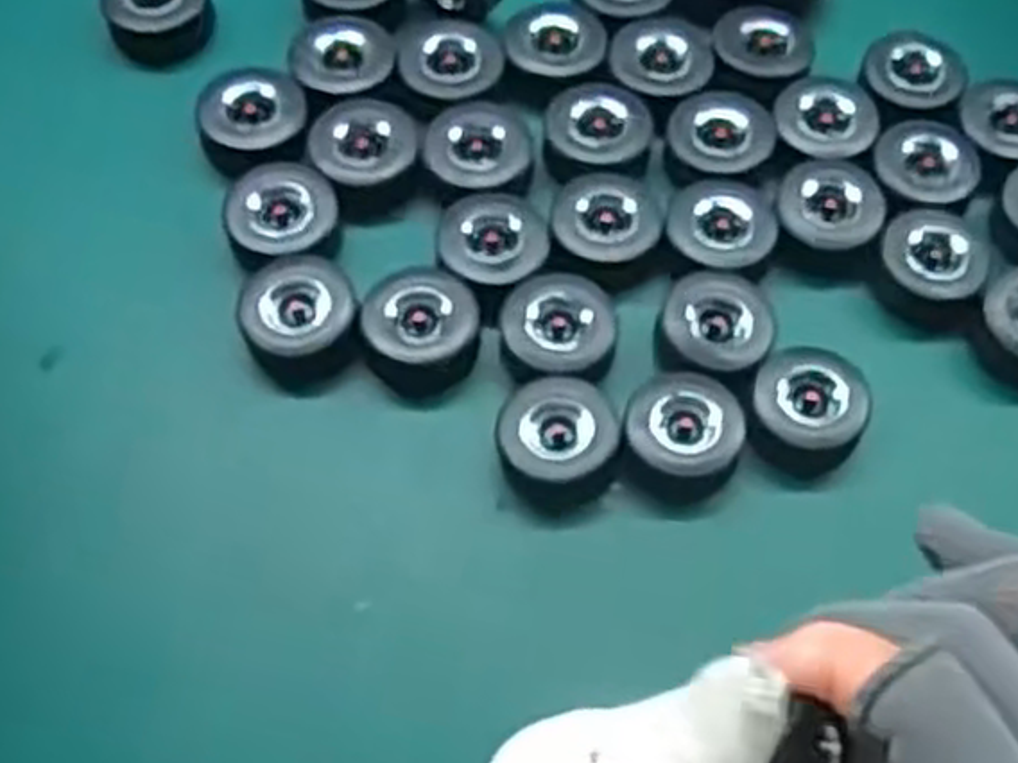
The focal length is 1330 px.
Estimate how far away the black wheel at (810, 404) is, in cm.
42.8
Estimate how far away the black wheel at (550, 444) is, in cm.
41.7
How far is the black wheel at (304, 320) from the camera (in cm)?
43.6
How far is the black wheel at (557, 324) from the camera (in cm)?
43.5
